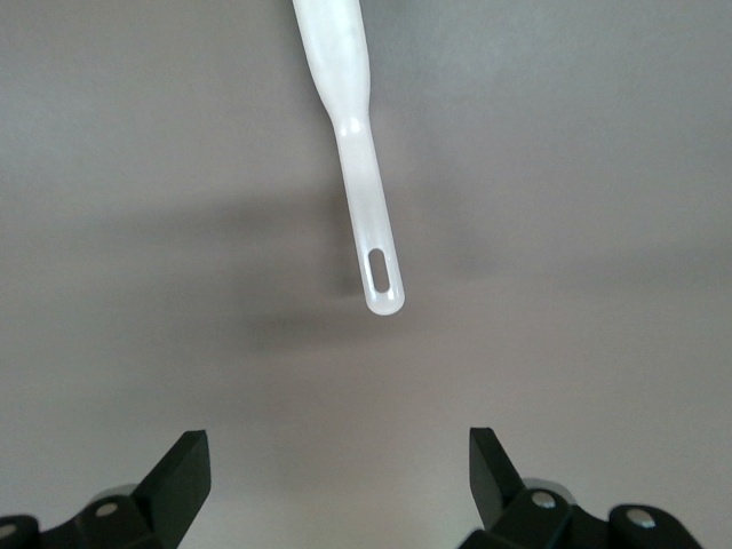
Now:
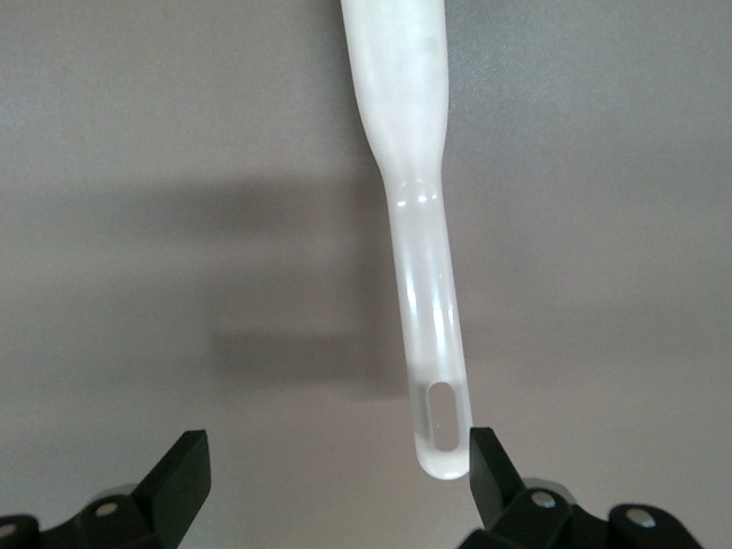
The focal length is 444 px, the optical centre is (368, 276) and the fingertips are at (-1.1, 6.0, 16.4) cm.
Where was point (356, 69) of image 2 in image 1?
[307, 50]
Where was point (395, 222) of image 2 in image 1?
[340, 149]
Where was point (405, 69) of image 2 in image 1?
[337, 47]
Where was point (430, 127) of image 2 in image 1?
[360, 85]
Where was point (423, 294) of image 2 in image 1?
[364, 196]
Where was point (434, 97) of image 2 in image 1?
[359, 62]
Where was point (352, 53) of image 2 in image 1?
[305, 40]
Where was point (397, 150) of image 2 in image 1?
[338, 102]
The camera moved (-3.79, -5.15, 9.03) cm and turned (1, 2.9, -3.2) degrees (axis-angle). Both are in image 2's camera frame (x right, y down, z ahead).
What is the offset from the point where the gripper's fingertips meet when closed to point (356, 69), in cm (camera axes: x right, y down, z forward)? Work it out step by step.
Same point in image 1: (307, 50)
Lens distortion: small
Corrected for the turn = (307, 50) rotated by (-1, -2.9, 3.2) degrees = (297, 54)
Disparity in x = 297 - 356 = -59 px
Pixels from centre = 297 - 368 = -71 px
Depth = (focal length × move right - pixels from centre × move ahead) / disparity = (444 × (-3.79) - (-71) × 9.03) / (-59) = (-1682.76 - (-641.13)) / (-59) = -1041.63 / (-59) = 17.7 cm
Right of the camera = (x - centre x) × depth / focal length = (356 - 368) × 17.7 / 444 = -0.5 cm
Down from the camera = (y - centre y) × depth / focal length = (69 - 276) × 17.7 / 444 = -8.3 cm
From the fingertips = (right, down, depth) - fingertips = (-0.5, -8.3, 17.7) - (-1.1, 6.0, 16.4) = (0.6, -14.3, 1.3) cm
If I closed now, would that point be between the fingertips? no
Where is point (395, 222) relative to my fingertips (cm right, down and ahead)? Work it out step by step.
Same point in image 1: (340, 149)
Lens distortion: small
Corrected for the turn = (340, 149) rotated by (-1, -2.9, 3.2) degrees = (324, 155)
Disparity in x = 324 - 395 = -71 px
Pixels from centre = 324 - 368 = -44 px
Depth = (focal length × move right - pixels from centre × move ahead) / disparity = (444 × (-3.79) - (-44) × 9.03) / (-71) = (-1682.76 - (-397.32)) / (-71) = -1285.44 / (-71) = 18.1 cm
Right of the camera = (x - centre x) × depth / focal length = (395 - 368) × 18.1 / 444 = 1.1 cm
Down from the camera = (y - centre y) × depth / focal length = (222 - 276) × 18.1 / 444 = -2.2 cm
From the fingertips = (right, down, depth) - fingertips = (1.1, -2.2, 18.1) - (-1.1, 6.0, 16.4) = (2.2, -8.2, 1.7) cm
If I closed now, would that point be between the fingertips? no
